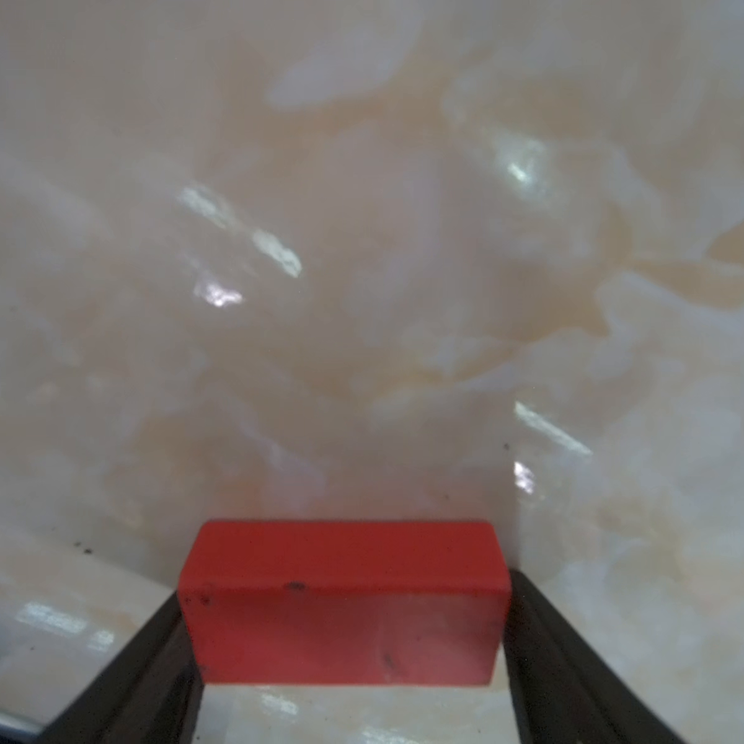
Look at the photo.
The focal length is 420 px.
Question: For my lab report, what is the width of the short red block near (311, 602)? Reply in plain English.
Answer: Measured across, the short red block near (311, 602) comes to 32 millimeters.

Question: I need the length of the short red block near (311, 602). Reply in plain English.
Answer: The real-world length of the short red block near (311, 602) comes to approximately 62 millimeters.

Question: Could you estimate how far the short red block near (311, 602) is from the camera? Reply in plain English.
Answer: The estimated depth of the short red block near (311, 602) from the camera is 78 millimeters.

